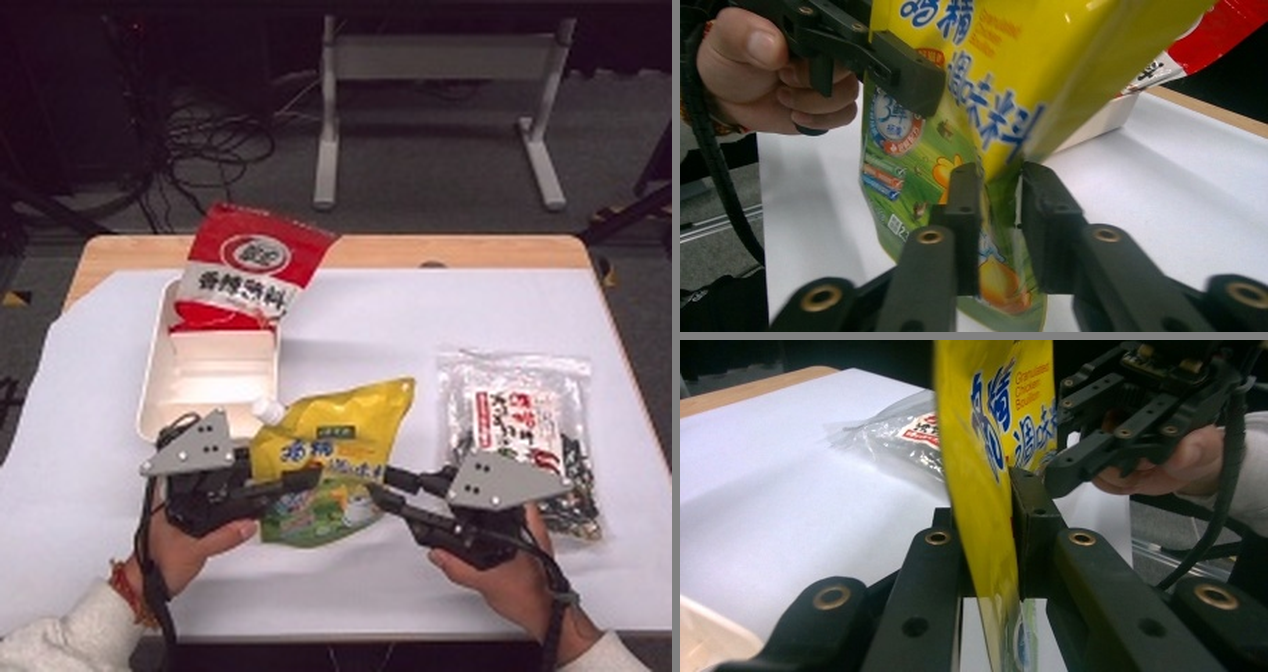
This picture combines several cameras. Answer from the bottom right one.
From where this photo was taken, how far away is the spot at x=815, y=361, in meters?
It's about 1.324 m away.
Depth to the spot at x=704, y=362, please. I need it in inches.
It's about 73.4 in away.
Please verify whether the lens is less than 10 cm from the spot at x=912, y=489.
Nope.
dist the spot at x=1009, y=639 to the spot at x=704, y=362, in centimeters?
Around 262.4 cm.
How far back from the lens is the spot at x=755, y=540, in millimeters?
It's 230 mm away.
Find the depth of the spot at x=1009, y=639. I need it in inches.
Somewhere near 3.3 in.
